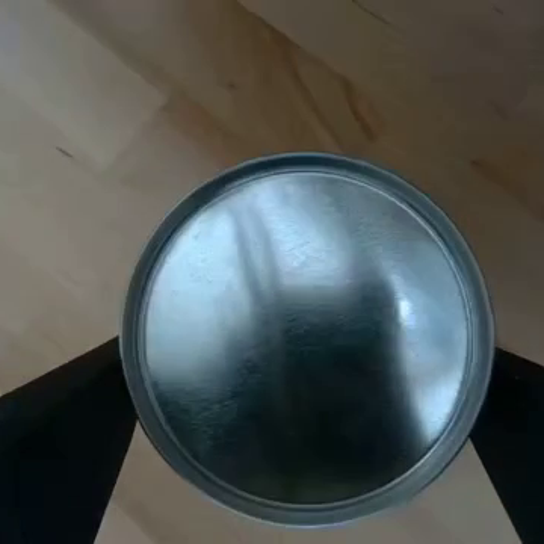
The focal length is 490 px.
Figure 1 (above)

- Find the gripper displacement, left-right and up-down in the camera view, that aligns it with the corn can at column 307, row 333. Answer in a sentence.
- Centering the claw on the corn can at column 307, row 333 means moving it 3mm left and 17mm up.
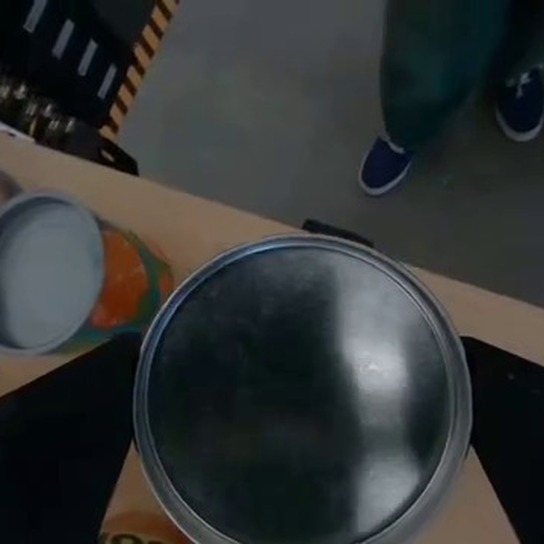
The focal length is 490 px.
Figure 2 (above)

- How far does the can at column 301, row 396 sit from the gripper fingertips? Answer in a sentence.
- The separation between the fingertips and the can at column 301, row 396 measures 13mm.
